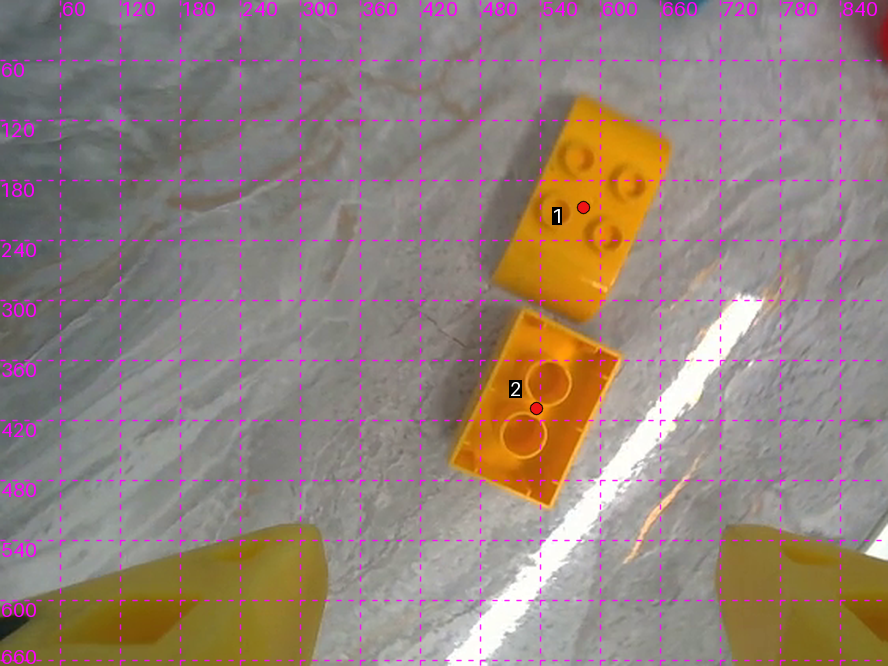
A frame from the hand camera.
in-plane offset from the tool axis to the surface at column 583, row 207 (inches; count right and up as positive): (+0.7, +1.1)
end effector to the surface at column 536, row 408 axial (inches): 3.2
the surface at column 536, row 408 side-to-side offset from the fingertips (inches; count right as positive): +0.2
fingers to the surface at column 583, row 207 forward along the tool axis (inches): 4.0
